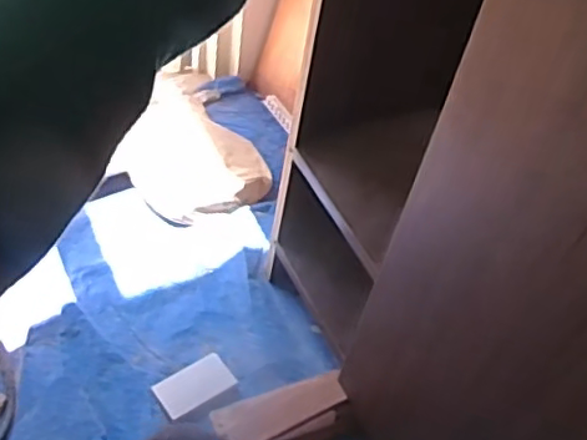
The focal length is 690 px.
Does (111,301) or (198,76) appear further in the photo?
(198,76)

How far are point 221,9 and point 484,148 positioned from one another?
0.374 meters

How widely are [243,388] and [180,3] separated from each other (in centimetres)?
91.4

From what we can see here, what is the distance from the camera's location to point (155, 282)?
4.083 feet

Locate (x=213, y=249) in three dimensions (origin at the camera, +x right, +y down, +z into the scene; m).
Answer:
(-0.154, 0.057, 1.305)

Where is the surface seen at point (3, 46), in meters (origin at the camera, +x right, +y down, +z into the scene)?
(-0.108, -0.064, 0.254)

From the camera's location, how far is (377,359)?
37.45 inches

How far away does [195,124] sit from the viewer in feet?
4.840

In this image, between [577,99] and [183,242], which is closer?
[577,99]

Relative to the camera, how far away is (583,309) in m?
0.586

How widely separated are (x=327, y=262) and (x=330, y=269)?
0.044 feet

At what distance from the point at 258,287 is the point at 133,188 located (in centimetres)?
32.8

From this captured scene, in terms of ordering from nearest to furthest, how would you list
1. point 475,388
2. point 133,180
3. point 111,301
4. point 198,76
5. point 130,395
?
point 475,388 < point 130,395 < point 111,301 < point 133,180 < point 198,76

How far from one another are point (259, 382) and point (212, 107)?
0.734 meters

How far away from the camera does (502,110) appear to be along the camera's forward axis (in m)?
0.604

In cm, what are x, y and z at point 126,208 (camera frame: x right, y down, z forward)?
(-32.8, -2.1, 133.7)

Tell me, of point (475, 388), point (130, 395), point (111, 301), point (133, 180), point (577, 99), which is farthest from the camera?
point (133, 180)

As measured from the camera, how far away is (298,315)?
1246mm

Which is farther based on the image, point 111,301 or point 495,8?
point 111,301

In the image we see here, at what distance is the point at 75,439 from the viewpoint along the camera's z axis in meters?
1.036

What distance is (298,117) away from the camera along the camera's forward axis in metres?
1.017

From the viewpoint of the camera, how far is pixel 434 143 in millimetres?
693

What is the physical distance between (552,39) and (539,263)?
19.1 cm
